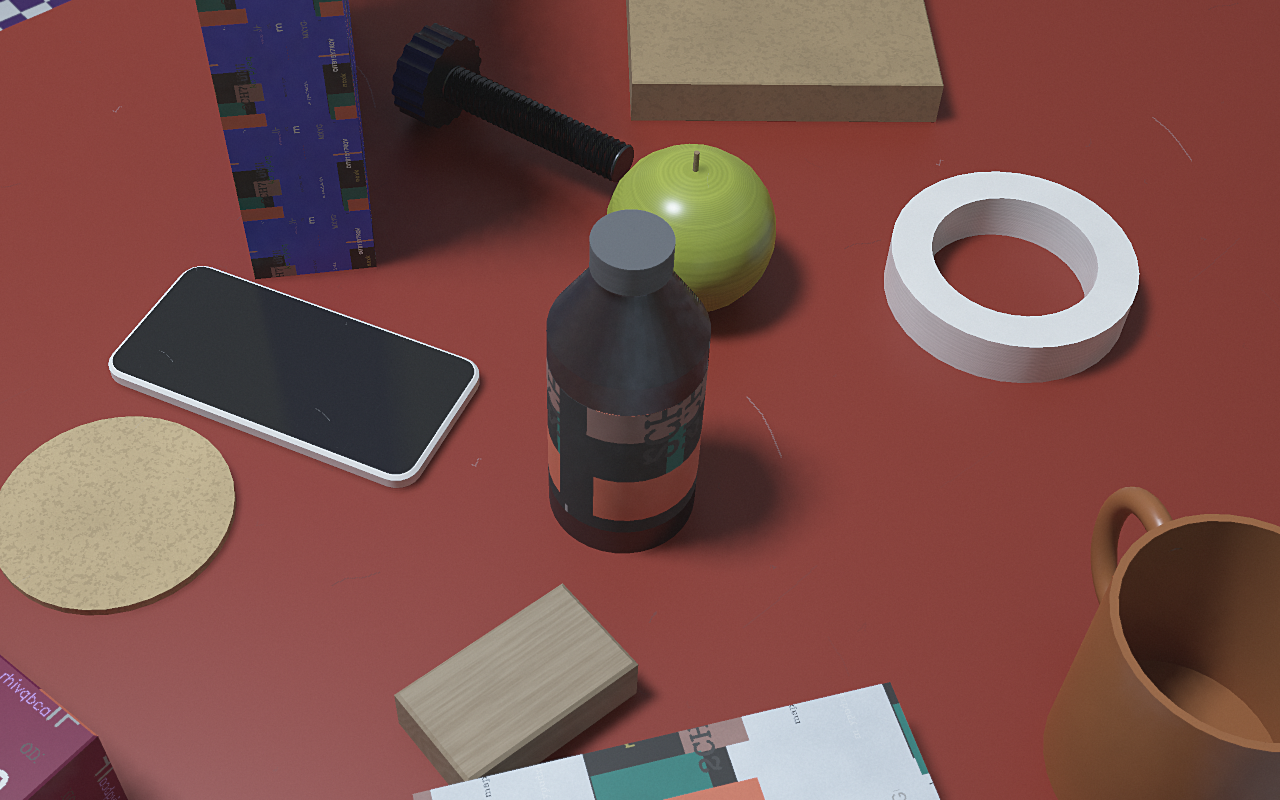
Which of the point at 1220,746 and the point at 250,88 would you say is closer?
the point at 1220,746

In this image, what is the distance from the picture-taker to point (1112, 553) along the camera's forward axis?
618 mm

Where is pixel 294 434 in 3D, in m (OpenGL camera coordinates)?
(-0.146, -0.015, -0.681)

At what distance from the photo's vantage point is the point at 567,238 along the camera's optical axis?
77.3cm

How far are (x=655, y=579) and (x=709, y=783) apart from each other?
109mm

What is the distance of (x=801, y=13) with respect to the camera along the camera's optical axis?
85.0 cm

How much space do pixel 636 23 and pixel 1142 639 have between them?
1.349 ft

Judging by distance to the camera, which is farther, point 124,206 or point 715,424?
point 124,206

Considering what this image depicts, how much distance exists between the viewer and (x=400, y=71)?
2.598 ft

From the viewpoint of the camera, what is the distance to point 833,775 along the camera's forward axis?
566 mm

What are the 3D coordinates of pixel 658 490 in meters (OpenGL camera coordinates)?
(0.007, -0.035, -0.630)

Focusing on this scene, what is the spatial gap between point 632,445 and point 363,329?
0.573 feet

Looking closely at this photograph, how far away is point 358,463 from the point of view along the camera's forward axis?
2.208 feet

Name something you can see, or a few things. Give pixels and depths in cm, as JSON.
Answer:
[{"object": "bottle", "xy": [626, 389], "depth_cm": 57.9}]

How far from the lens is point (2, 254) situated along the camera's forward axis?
0.75 metres

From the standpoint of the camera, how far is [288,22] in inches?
25.33

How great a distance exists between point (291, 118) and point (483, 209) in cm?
12.8
